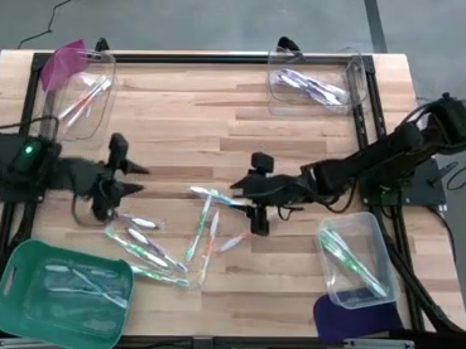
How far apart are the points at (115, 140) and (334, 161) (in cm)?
43.3
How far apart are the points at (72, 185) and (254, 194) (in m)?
0.373
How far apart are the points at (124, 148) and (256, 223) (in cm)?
33.5
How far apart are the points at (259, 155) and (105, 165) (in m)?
0.353
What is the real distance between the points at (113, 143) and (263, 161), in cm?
35.4
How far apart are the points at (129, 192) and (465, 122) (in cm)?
63.0
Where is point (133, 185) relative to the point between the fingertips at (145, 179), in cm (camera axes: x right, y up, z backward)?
-2.6, -1.3, 0.6
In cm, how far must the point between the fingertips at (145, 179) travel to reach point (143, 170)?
3.2
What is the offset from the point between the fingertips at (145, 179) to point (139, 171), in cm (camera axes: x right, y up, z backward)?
-1.0, 2.0, 2.9
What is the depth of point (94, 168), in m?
0.777
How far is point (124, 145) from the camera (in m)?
0.764
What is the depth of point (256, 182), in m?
0.856
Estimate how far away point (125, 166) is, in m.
0.791
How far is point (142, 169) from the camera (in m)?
0.837
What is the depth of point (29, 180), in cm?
69.7
